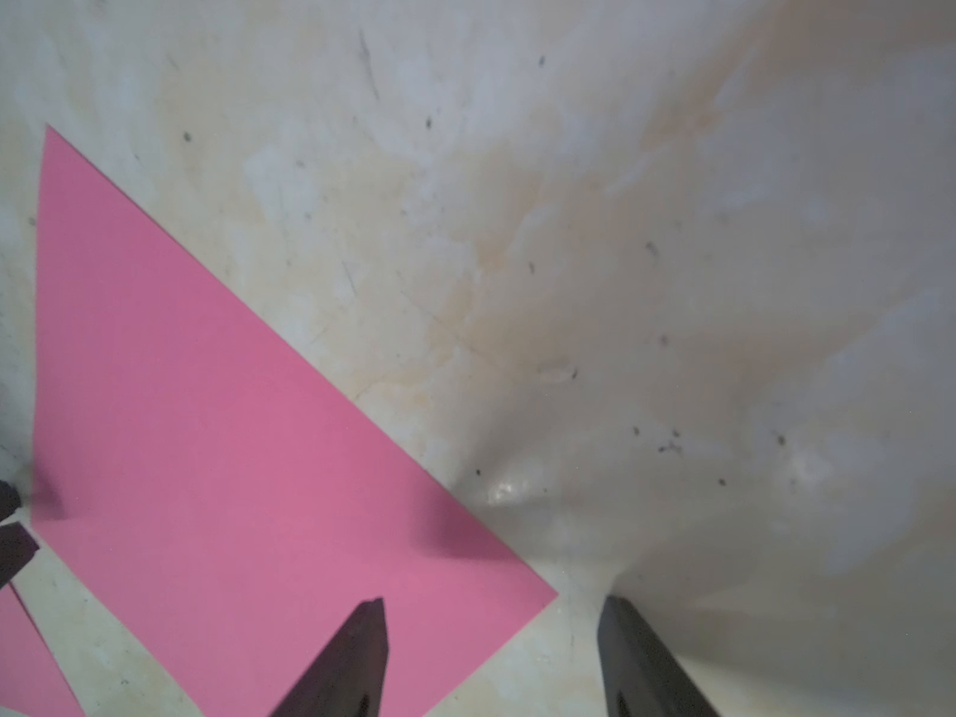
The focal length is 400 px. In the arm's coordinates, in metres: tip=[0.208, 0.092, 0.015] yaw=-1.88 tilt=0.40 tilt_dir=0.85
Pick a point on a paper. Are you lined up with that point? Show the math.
Paper: at (230, 506)
Spot straight below the gripper: (509, 580)
Gap right in the picture: about -0.100 m
Gap up in the picture: about -0.003 m
Picture right, in the arm's axes = (cos(yaw), sin(yaw)) = (cos(-1.88), sin(-1.88)) = (-0.304, -0.953)
Picture up, in the arm's axes = (-sin(yaw), cos(yaw)) = (0.953, -0.304)
Move = gap right * picture right + gap up * picture up = -0.100 * (-0.304, -0.953) + (-0.003) * (0.953, -0.304) = (0.028, 0.096) m
Goal = tip + move = (0.208, 0.092) + (0.028, 0.096) = (0.236, 0.188) m
Length of the move = sqrt(0.028^2 + 0.096^2) = 0.100 m
Lined up (within 0.02 m)? 0.100 >= 0.02, so no
